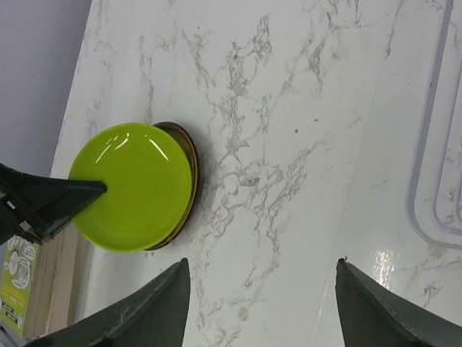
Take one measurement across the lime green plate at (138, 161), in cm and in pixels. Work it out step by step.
Actual size: about 15.0 cm
Edge pixels: (130, 123), (130, 250)
Apparent size = 250 - 123 = 127 px
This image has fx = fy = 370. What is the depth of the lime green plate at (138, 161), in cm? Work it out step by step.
Distance from the camera = focal length * actual size / apparent size = 370 * 15.0 / 127 = 43.7 cm
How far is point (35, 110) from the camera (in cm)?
68.1
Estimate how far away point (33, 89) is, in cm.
67.1
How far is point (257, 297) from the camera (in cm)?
36.9
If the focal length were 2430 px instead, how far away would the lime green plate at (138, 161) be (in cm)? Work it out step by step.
Distance from the camera = focal length * actual size / apparent size = 2430 * 15.0 / 127 = 287.0 cm
